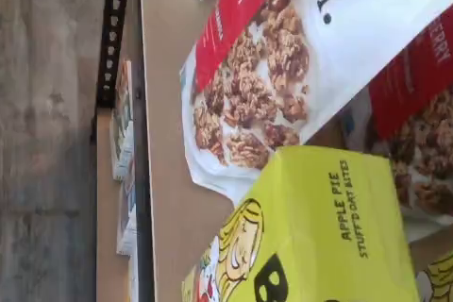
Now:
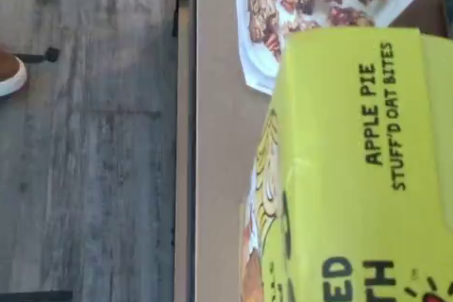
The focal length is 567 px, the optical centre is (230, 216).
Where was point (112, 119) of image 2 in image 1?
[30, 219]
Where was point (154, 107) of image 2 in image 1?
[72, 206]
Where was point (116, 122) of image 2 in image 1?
[34, 222]
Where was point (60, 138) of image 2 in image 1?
out of view
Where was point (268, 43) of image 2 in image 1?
[212, 149]
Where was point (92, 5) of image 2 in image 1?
[11, 112]
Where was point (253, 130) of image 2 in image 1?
[200, 219]
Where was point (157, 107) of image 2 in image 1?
[75, 206]
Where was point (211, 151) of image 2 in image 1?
[166, 236]
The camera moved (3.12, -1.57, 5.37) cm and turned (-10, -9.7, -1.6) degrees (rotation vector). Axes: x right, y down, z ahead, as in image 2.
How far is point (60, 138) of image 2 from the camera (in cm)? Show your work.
Match in image 1: out of view, so can't triangulate
Depth ≈ 106.4 cm
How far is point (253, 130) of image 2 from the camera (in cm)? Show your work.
Match in image 1: (200, 219)
Lens distortion: small
Without the rotation = (200, 219) rotated by (10, 9.7, 1.6) degrees = (298, 119)
Parallax in x = 298 - 253 = 45 px
Pixels from centre = 298 - 230 = 68 px
Depth = (focal length × move right - pixels from centre × move ahead) / parallax = (567 × 3.12 - 68 × 5.37) / 45 = (1769.04 - 365.16) / 45 = 1403.88 / 45 = 31.2 cm
